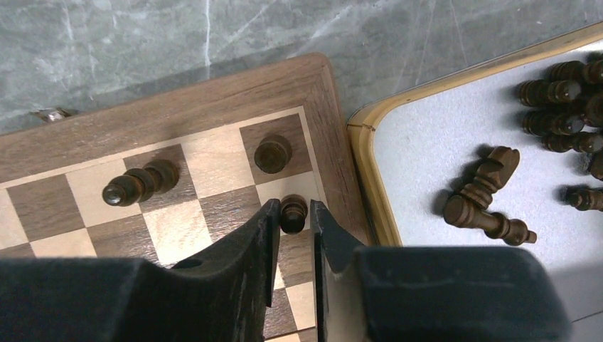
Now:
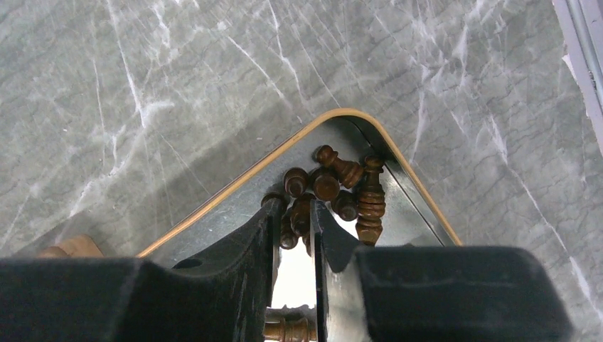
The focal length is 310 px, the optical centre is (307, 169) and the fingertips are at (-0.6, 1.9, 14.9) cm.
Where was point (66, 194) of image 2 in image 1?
[319, 10]
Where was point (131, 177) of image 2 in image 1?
[395, 16]
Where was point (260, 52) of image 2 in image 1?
out of view
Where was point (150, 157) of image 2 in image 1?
[423, 2]
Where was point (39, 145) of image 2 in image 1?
out of view
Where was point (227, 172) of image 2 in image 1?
[494, 46]
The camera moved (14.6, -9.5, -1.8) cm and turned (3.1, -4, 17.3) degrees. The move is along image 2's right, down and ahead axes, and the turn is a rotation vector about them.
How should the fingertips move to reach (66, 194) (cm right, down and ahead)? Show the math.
Match in image 1: (319, 10)
Lens distortion: small
Without the rotation = (319, 10) rotated by (-3.1, 4, -17.3) degrees = (296, 31)
Parallax in x = 296 - 66 = 230 px
Pixels from centre = 296 - 307 = -11 px
Depth = (focal length × move right - pixels from centre × move ahead) / parallax = (310 × 14.6 - (-11) × (-1.8)) / 230 = (4526 - 19.8) / 230 = 4506.2 / 230 = 19.6 cm
Right of the camera ≈ -15.5 cm
Down from the camera ≈ 1.6 cm
From the fingertips = (right, down, depth) - fingertips = (-15.5, 1.6, 19.6) - (-0.6, 1.9, 14.9) = (-14.9, -0.3, 4.7) cm
Is that point where the fingertips would close? no
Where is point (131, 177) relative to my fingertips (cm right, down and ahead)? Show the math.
Match in image 1: (395, 16)
Lens distortion: small
Without the rotation = (395, 16) rotated by (-3.1, 4, -17.3) degrees = (369, 12)
Parallax in x = 369 - 131 = 238 px
Pixels from centre = 369 - 307 = 62 px
Depth = (focal length × move right - pixels from centre × move ahead) / parallax = (310 × 14.6 - 62 × (-1.8)) / 238 = (4526 - (-111.6)) / 238 = 4637.6 / 238 = 19.5 cm
Right of the camera = (x - centre x) × depth / focal length = (131 - 307) × 19.5 / 310 = -11.1 cm
Down from the camera = (y - centre y) × depth / focal length = (177 - 169) × 19.5 / 310 = 0.5 cm
From the fingertips = (right, down, depth) - fingertips = (-11.1, 0.5, 19.5) - (-0.6, 1.9, 14.9) = (-10.5, -1.4, 4.6) cm
Is that point where the fingertips would close? no
